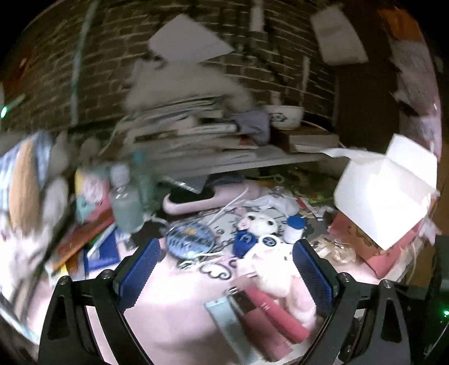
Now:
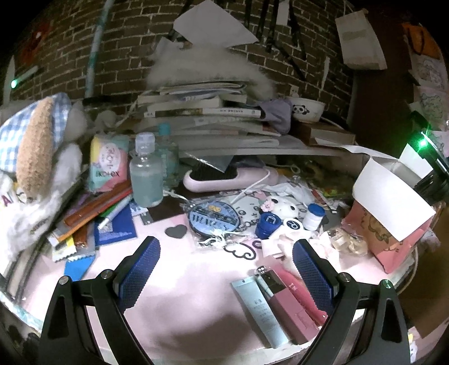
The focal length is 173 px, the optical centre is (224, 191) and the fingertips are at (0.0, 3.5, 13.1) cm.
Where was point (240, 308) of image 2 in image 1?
[213, 327]
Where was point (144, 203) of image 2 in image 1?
[128, 229]
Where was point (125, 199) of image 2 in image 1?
[109, 227]
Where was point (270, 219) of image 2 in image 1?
[245, 238]
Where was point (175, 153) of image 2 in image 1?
[152, 178]
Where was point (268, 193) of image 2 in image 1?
[249, 208]
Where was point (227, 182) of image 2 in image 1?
[205, 201]
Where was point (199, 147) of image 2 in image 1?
[175, 170]
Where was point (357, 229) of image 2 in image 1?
[343, 236]
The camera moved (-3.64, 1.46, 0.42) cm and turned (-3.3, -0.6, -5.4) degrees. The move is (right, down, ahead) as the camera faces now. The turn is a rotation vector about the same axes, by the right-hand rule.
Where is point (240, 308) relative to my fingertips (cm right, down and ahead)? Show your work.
Match in image 1: (213, 327)
Lens distortion: too large to triangulate
Estimated depth: about 13.5 cm
Right of the camera: about 1.5 cm
Down from the camera: about 11.0 cm
From the fingertips = (right, down, depth) - fingertips = (1.5, 11.0, 13.5) - (0.0, 3.5, 13.1) = (1.5, 7.5, 0.4) cm
If I closed now, would that point be between the fingertips? no
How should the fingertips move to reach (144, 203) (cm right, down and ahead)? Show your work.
Match in image 1: (128, 229)
Lens distortion: too large to triangulate
Estimated depth: about 23.5 cm
Right of the camera: about -11.6 cm
Down from the camera: about 1.7 cm
From the fingertips = (right, down, depth) - fingertips = (-11.6, 1.7, 23.5) - (0.0, 3.5, 13.1) = (-11.6, -1.8, 10.4) cm
If I closed now, would that point be between the fingertips? no
